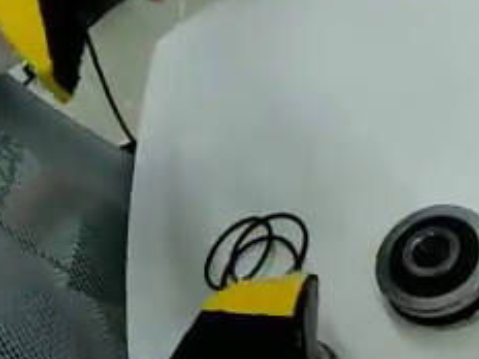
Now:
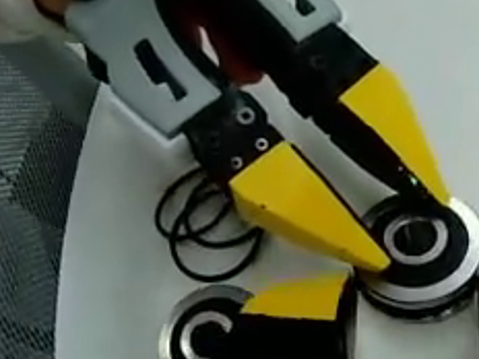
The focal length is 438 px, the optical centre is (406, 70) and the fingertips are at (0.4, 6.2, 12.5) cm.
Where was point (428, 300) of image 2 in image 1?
[447, 307]
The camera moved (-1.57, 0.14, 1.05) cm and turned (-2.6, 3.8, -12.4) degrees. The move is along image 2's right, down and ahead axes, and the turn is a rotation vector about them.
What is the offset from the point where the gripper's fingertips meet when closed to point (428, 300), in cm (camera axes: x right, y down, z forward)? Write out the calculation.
Match in image 1: (447, 307)
Lens distortion: large, but it mostly cancels out here
Corrected for the turn = (447, 307) rotated by (2.6, -3.8, 12.4) degrees = (369, 282)
Disparity in x = 369 − 428 = -59 px
Pixels from centre = 369 − 406 = -37 px
Depth = (focal length × move right − pixels from centre × move ahead) ÷ disparity = (438 × (-1.57) − (-37) × 1.05) ÷ (-59) = (-687.66 − (-38.85)) ÷ (-59) = -648.81 ÷ (-59) = 11.0 cm
Right of the camera ≈ 0.6 cm
Down from the camera ≈ 6.4 cm
Offset = (right, down, depth) − fingertips = (0.6, 6.4, 11.0) − (0.4, 6.2, 12.5) = (0.2, 0.2, -1.5) cm
Between the fingers? yes
